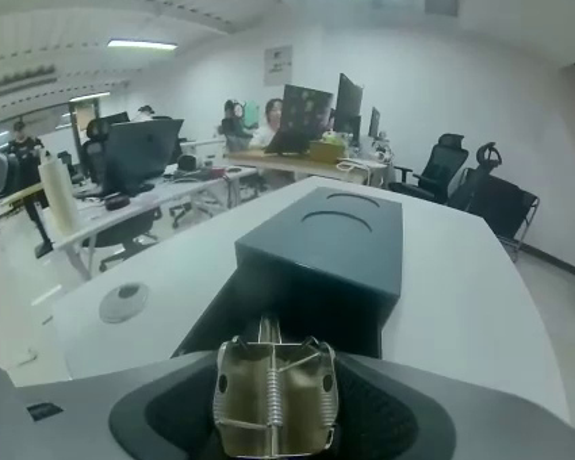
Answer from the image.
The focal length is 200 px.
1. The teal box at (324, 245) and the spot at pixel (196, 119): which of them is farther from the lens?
The spot at pixel (196, 119)
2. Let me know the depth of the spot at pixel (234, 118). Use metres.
2.261 metres
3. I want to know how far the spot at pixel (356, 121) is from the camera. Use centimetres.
156.6 centimetres
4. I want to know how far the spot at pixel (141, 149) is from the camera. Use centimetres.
69.9 centimetres
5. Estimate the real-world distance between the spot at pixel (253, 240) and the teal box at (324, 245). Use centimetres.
7.4 centimetres
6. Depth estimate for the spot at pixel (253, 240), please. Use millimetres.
215 millimetres
